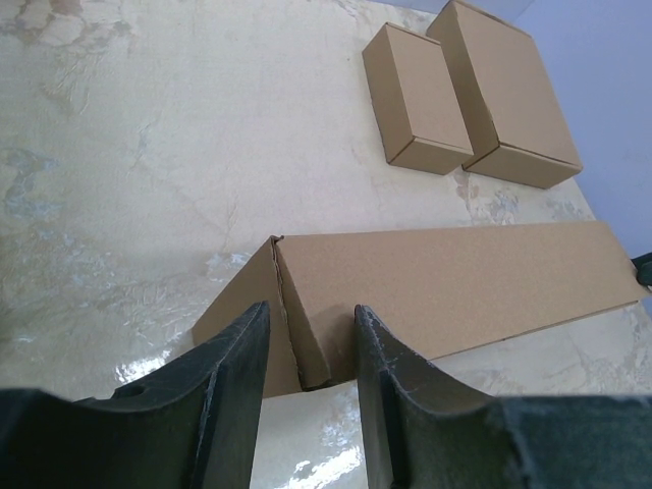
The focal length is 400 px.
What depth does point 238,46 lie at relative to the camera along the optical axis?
0.43 metres

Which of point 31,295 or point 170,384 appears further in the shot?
point 31,295

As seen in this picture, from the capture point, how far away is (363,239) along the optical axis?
0.576ft

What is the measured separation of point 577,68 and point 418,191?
0.46m

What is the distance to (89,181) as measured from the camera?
1.008ft

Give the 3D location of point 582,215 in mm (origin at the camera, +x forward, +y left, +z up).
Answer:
(644, -409, 53)

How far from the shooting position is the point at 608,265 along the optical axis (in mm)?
259

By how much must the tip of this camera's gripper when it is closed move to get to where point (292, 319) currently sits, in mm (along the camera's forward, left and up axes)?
(0, 7, -2)

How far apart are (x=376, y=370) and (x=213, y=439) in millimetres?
36

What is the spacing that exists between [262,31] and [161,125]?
0.19 metres

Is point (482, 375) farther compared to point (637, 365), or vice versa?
point (637, 365)

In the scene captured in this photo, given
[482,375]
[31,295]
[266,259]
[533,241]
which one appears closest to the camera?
[266,259]

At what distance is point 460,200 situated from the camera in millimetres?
511

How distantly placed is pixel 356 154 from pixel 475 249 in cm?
27.5

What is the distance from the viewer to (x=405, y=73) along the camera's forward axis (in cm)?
47.0

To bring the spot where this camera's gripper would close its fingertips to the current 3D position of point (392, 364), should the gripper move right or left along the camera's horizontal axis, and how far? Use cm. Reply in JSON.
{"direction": "right", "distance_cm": 2.2}

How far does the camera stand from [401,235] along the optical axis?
0.613 feet

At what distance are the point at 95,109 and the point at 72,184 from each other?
7.5 cm

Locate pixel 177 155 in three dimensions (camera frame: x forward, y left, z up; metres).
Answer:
(0.351, 0.137, 0.082)

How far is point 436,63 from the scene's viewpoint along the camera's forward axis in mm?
512

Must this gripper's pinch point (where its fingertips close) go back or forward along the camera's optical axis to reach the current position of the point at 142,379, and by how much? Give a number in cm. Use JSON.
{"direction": "back", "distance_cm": 6.8}

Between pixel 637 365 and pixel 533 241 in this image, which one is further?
pixel 637 365

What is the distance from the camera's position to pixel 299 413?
1.036ft

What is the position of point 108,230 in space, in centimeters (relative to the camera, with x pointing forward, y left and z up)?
(30.1, 17.1, 1.3)

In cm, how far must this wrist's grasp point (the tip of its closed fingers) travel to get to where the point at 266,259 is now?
3.0

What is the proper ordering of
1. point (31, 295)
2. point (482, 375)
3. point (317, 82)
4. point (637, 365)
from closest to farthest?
point (31, 295)
point (482, 375)
point (317, 82)
point (637, 365)
